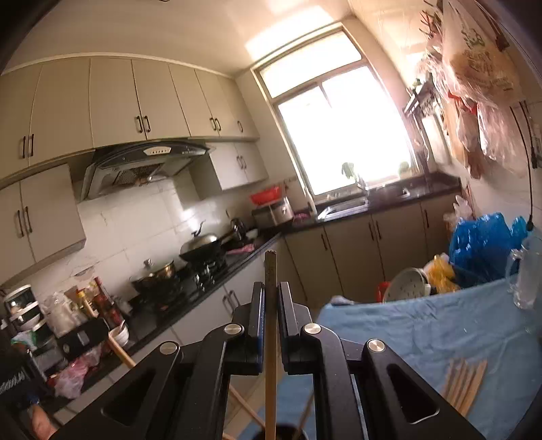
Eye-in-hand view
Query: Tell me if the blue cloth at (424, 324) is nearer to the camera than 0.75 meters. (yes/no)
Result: yes
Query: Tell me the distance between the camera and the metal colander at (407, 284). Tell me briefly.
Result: Depth: 0.74 meters.
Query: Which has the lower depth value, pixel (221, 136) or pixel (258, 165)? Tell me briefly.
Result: Should be pixel (221, 136).
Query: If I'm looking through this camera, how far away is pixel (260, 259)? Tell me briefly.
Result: 1.39 meters.
